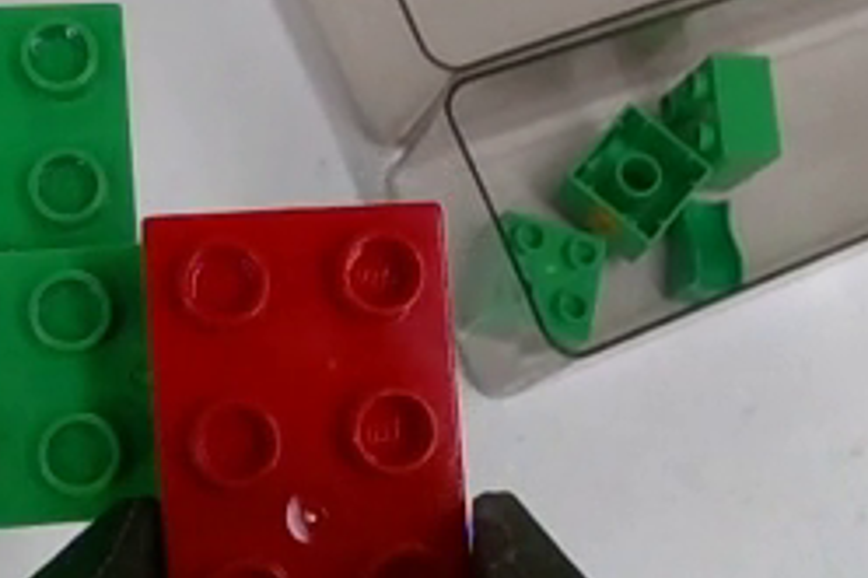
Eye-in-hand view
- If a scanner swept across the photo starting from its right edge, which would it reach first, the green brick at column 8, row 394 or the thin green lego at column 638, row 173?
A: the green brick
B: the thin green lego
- B
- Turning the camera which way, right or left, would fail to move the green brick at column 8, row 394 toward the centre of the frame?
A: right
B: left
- A
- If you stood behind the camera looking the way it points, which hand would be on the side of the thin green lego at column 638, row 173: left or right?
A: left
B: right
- B
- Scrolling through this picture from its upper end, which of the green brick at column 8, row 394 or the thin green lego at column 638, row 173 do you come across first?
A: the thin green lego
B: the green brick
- A
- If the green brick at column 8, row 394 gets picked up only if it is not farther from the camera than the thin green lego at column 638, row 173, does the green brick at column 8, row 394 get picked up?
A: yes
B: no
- A
